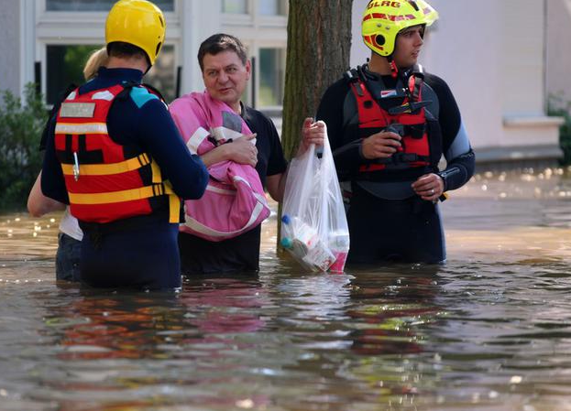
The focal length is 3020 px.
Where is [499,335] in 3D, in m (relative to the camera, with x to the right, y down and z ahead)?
(0.96, 0.58, 13.56)

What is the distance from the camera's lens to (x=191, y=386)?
1123 cm

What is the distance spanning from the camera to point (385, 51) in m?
16.3

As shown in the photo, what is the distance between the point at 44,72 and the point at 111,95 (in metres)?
17.8

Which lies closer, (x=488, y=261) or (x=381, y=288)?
(x=381, y=288)

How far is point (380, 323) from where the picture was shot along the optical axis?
1418 centimetres

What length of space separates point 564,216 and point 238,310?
42.6ft

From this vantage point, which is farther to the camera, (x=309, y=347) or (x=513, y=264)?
(x=513, y=264)

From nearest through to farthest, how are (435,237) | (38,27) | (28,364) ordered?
(28,364) < (435,237) < (38,27)

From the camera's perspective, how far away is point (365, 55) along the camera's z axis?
1435 inches

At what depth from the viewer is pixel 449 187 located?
16.6 meters

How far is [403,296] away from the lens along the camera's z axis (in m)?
16.1

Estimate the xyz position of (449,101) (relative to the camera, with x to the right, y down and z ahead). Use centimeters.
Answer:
(90, -58, 1667)

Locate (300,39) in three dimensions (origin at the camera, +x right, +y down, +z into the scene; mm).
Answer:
(102, -1157, 21077)

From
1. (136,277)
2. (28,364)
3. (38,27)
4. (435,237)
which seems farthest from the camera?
(38,27)

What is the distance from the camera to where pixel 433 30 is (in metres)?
39.5

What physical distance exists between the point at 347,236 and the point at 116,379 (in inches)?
210

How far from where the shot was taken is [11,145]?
93.2 ft

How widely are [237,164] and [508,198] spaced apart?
16870 mm

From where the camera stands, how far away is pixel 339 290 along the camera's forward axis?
16329mm

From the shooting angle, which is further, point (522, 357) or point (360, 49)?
point (360, 49)

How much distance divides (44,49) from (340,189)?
48.0 ft

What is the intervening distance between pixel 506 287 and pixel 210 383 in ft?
19.1
